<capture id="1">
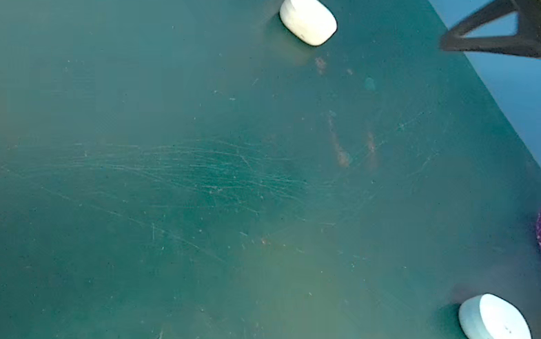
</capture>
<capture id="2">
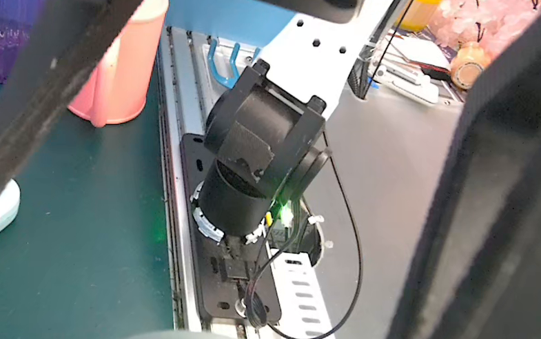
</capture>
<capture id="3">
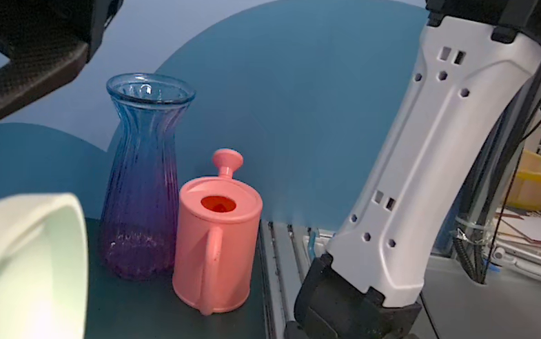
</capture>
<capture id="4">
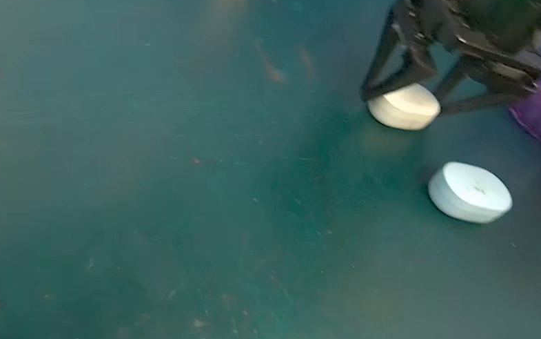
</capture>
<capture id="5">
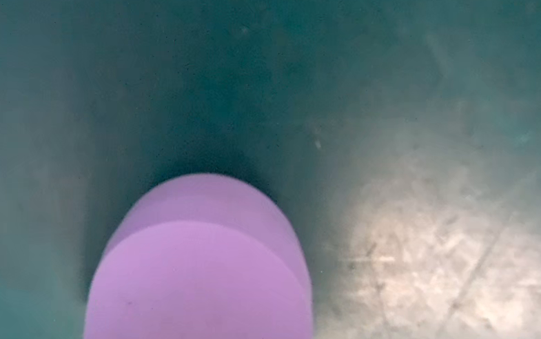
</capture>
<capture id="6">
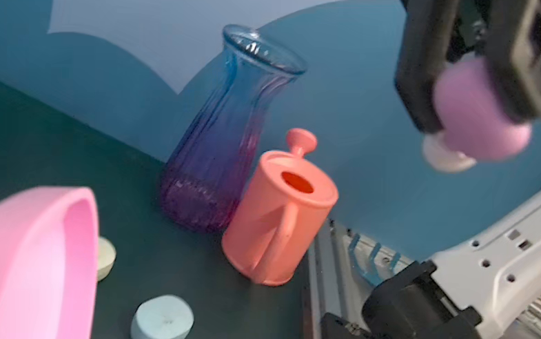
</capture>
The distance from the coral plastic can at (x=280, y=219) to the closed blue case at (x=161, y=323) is 168 mm.
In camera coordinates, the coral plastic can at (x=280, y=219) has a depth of 511 mm.
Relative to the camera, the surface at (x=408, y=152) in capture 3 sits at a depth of 357 mm.
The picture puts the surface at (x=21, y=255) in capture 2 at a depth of 330 mm.
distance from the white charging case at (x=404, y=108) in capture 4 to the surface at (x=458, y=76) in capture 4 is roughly 49 mm
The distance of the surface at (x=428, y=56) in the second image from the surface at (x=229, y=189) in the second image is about 631 mm.
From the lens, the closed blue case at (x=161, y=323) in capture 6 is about 405 mm away.
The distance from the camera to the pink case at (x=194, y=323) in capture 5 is 83 mm.
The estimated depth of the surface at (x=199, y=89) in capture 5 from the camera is 92 mm.
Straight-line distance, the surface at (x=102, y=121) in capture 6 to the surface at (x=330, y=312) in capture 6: 411 mm.
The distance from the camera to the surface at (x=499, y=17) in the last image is 103 mm.
